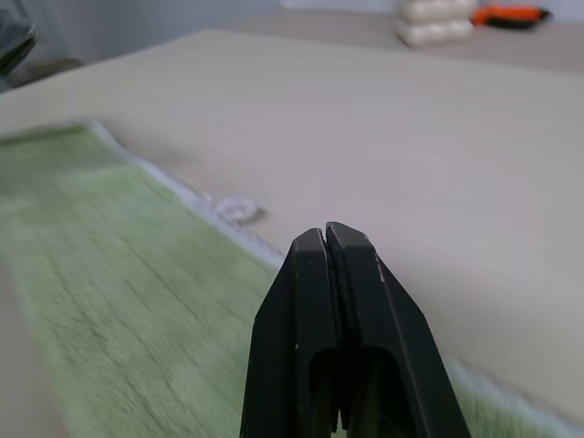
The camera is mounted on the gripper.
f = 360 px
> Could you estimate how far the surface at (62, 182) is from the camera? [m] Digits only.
0.291
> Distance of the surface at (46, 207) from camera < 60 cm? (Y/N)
Y.
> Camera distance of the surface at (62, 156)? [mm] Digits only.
328
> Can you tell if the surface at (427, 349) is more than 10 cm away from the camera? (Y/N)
N.
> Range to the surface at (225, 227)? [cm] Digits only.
21.4
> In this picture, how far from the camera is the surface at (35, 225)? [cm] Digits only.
24.2
